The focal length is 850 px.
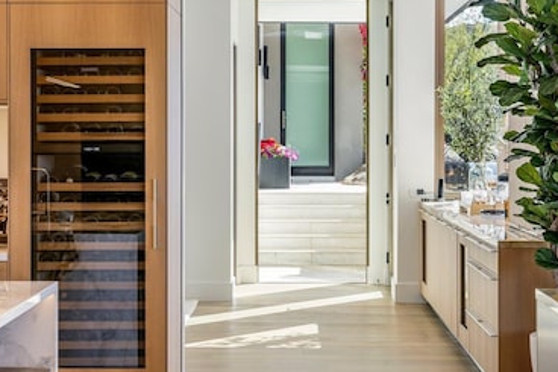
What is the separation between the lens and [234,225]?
25.3ft

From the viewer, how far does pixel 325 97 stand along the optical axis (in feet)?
34.8

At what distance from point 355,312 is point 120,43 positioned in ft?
12.0

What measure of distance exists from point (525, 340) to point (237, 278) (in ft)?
13.1

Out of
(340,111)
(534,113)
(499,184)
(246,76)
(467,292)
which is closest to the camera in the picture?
(534,113)

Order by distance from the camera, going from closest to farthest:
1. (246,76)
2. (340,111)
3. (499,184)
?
(499,184)
(246,76)
(340,111)

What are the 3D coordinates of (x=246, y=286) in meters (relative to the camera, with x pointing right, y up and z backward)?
(-0.30, -0.92, -7.91)

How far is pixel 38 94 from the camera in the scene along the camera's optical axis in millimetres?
3765

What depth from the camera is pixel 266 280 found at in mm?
8309

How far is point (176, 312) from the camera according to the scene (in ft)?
13.4

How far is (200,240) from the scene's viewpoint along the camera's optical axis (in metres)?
7.14

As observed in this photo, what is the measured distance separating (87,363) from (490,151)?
398 cm

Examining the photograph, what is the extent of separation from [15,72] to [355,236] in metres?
5.91

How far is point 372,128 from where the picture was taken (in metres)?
7.78

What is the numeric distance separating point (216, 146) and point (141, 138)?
3.33 metres

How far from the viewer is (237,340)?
19.0 feet

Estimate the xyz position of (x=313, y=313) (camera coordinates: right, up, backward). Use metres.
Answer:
(0.26, -0.99, -6.71)

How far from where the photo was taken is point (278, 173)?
32.0ft

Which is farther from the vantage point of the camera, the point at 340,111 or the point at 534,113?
the point at 340,111

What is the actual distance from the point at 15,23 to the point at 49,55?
200mm

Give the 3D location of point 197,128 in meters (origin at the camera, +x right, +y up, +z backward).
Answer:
(-0.68, 0.48, -7.11)

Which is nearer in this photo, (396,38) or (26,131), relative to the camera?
(26,131)
